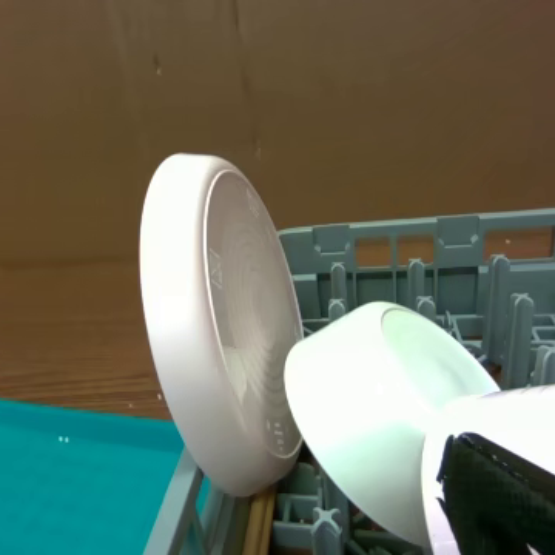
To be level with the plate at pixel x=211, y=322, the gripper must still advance 0.099 metres.
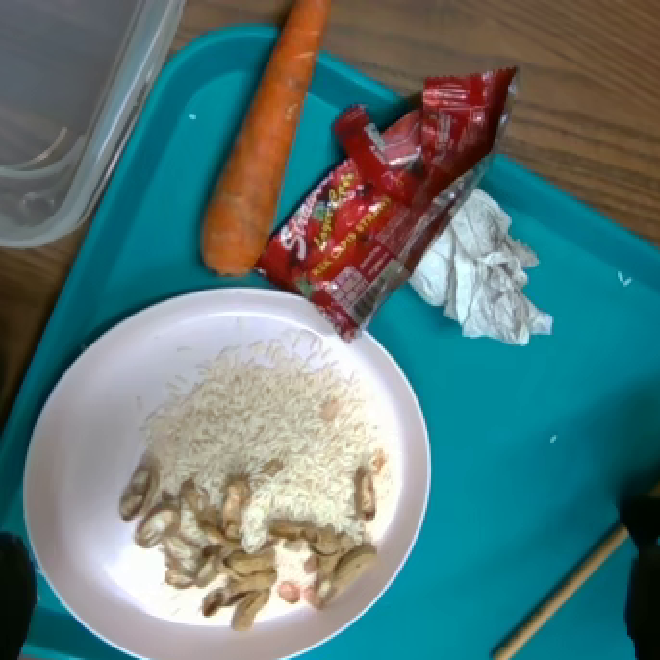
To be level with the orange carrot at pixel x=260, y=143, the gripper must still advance 0.197 metres.
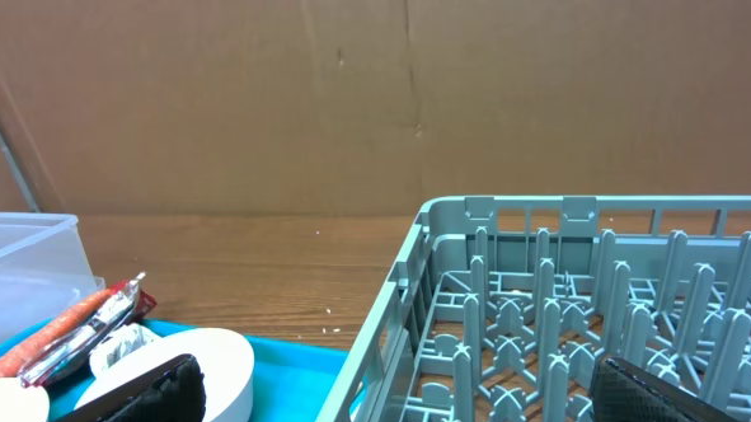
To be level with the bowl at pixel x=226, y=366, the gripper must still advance 0.160 metres.
